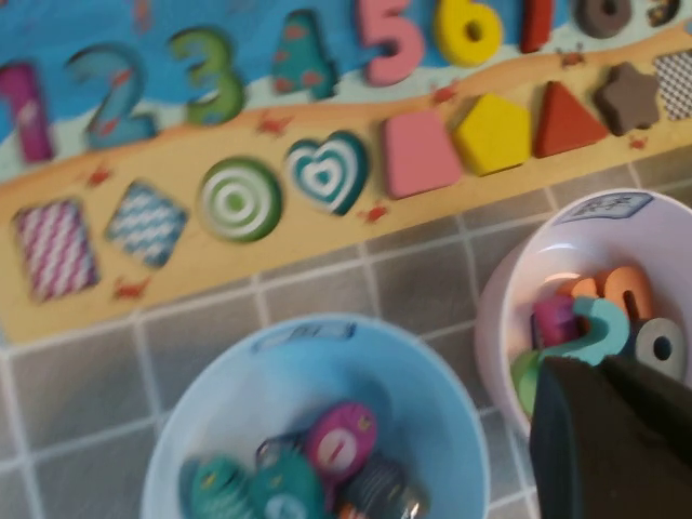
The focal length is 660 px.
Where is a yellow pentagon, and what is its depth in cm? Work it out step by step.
Location: (494, 132)
Edges: (469, 168), (522, 107)
Size in pixels = √((522 - 469)² + (168 - 107)²) = 81 px
Physical size ≈ 3.6 cm
Depth = focal length · physical size / size in pixels = 660 · 3.6 / 81 = 29.3 cm
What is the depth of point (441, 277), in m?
0.29
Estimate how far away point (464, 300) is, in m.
0.29
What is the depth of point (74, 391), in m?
0.26
